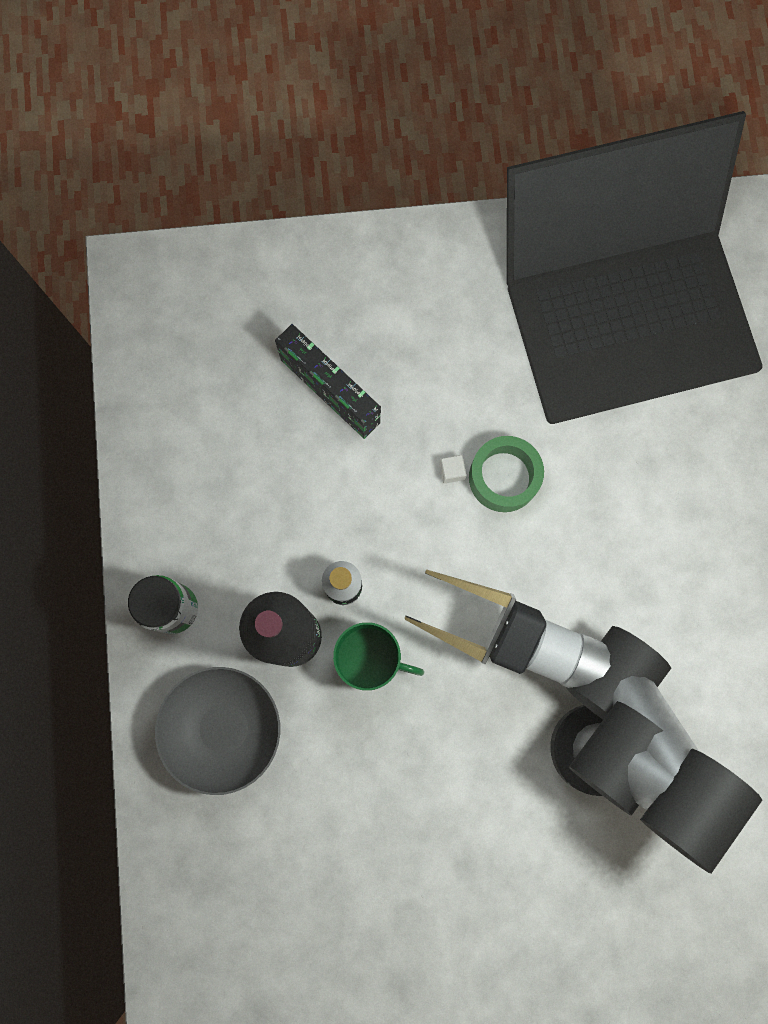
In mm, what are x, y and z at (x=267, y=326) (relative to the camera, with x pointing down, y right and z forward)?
(-286, -180, 1494)

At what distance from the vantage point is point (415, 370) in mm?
1484

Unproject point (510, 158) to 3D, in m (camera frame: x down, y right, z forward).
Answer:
(-0.844, 0.302, 2.310)

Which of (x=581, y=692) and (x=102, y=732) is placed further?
(x=102, y=732)

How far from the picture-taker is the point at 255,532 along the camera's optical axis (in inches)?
56.63

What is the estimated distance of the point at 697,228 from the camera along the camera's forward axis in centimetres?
149.2

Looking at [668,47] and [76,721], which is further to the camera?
[668,47]

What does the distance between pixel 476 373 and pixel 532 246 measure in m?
0.204

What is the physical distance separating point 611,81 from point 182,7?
3.491ft

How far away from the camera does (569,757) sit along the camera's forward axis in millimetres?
1351

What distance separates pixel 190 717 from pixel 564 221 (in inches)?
35.48

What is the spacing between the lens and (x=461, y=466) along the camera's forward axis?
1424mm

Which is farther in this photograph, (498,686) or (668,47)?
(668,47)

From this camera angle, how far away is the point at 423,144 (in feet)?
7.593

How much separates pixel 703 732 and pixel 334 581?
0.578 m

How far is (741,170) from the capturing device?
2.309m

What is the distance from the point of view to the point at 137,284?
150.5cm

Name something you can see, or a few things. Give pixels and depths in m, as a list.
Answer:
- cube [452, 469]: 1.423 m
- laptop [627, 269]: 1.501 m
